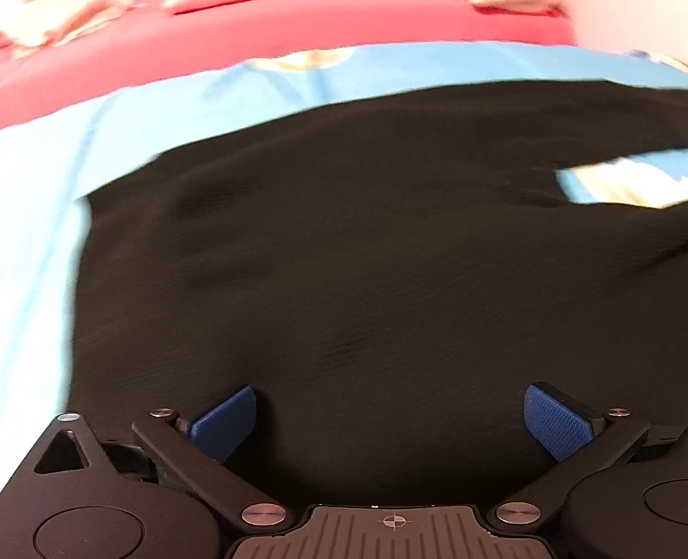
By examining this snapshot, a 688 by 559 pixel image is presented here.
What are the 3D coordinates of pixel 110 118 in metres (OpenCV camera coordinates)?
(-0.225, -0.150, 0.348)

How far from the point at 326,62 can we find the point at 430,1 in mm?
576

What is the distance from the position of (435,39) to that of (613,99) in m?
0.597

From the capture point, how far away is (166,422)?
0.323ft

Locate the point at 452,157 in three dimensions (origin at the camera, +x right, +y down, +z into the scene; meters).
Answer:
(0.063, -0.072, 0.244)

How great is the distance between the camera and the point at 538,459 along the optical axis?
12.2 cm

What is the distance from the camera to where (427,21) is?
78.3 centimetres

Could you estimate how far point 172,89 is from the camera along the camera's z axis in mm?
377

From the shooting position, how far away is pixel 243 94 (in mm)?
352

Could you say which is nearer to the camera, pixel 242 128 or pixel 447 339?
pixel 447 339

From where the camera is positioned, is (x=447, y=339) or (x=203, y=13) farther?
(x=203, y=13)

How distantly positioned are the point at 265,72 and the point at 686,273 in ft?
1.271

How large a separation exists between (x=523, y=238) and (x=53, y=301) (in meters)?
0.248

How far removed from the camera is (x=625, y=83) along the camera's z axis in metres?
0.376

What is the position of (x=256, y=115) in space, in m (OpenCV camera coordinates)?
(-0.072, -0.130, 0.324)

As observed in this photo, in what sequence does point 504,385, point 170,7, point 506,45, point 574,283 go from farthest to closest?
point 170,7
point 506,45
point 574,283
point 504,385

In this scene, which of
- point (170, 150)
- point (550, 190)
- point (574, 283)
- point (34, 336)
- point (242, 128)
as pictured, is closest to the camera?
point (574, 283)

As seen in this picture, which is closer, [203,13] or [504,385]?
[504,385]

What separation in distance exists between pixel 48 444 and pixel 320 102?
1.025 feet

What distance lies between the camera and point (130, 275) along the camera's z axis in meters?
0.191

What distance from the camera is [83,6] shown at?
0.799 metres

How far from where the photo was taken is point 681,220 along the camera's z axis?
182 mm

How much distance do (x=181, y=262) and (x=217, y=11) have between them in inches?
30.96
